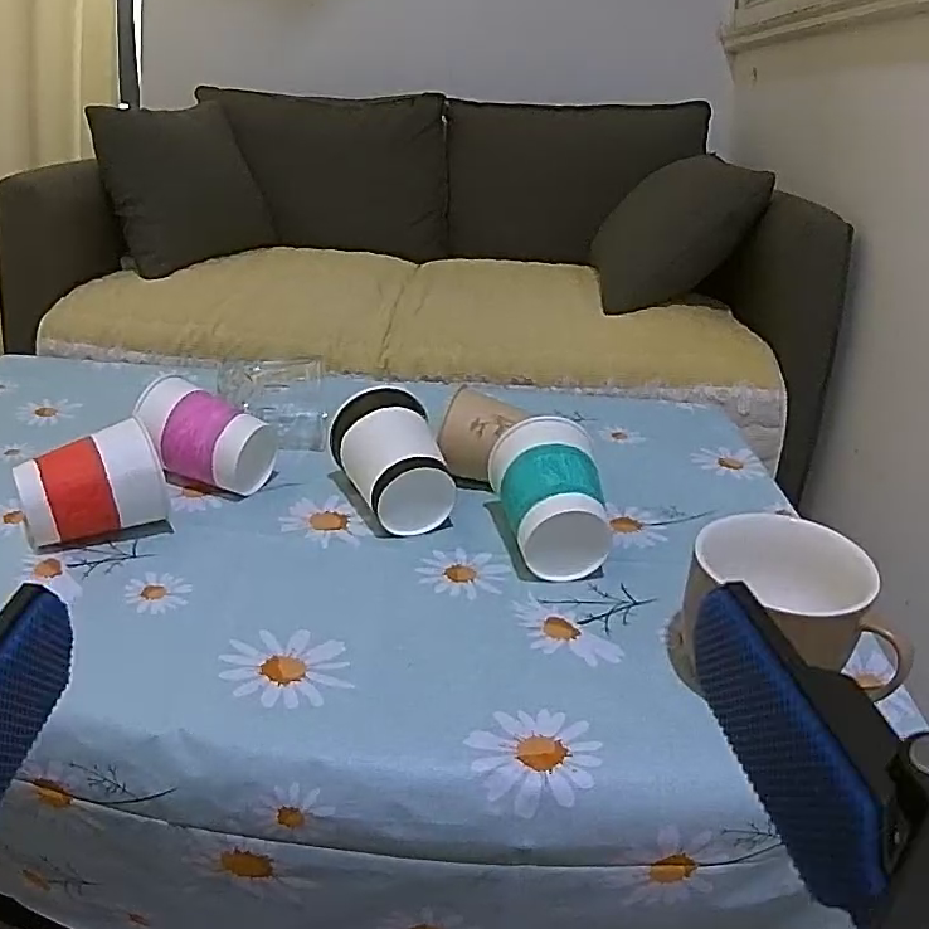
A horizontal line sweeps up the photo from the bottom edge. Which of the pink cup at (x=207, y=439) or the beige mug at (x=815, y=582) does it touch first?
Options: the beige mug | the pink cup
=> the beige mug
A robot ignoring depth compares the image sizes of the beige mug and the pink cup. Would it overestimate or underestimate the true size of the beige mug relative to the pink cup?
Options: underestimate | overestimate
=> overestimate
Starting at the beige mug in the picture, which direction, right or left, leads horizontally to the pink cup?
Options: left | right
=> left
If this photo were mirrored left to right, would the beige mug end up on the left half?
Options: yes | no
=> yes
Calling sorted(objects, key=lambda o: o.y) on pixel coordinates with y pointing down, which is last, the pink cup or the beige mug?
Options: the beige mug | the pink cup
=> the beige mug
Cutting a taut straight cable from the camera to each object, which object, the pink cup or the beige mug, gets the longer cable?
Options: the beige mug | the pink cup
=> the pink cup
